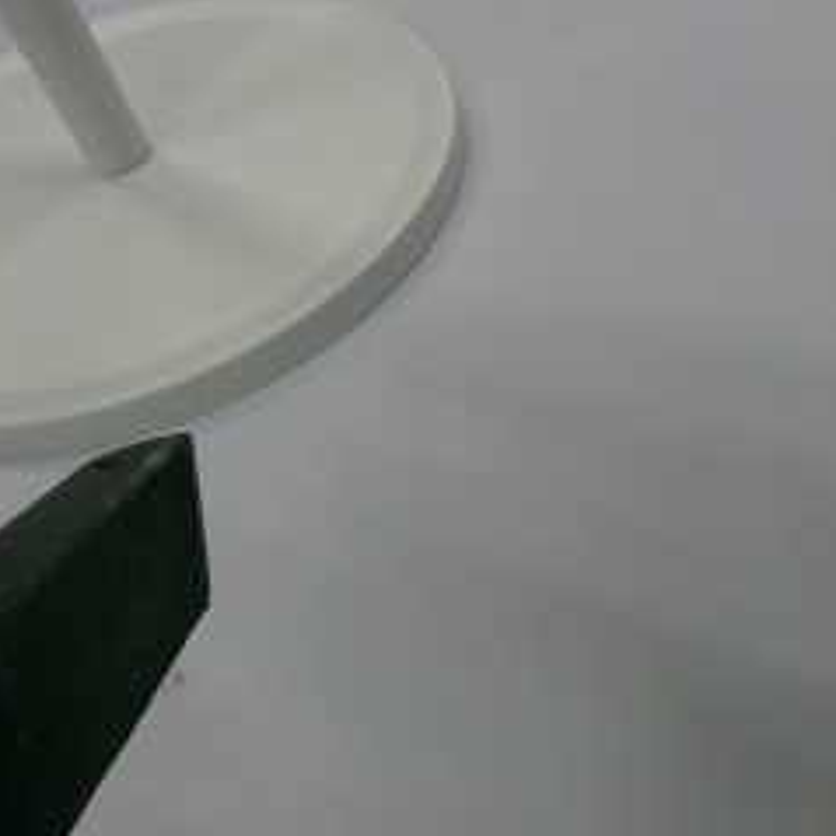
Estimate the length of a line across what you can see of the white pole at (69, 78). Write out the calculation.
True size: about 1.8 cm
Opposite edges: (46, 93), (102, 58)
Apparent size = sqrt((102 - 46)^2 + (93 - 58)^2) = 66 px
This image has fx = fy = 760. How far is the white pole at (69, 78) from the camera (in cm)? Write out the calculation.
Depth = focal length * true size / apparent size = 760 * 1.8 / 66 = 20.7 cm
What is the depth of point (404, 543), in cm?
14.8
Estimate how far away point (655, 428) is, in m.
0.157
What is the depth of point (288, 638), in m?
0.139
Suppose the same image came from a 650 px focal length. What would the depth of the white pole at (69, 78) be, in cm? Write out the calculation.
Depth = focal length * true size / apparent size = 650 * 1.8 / 66 = 17.7 cm
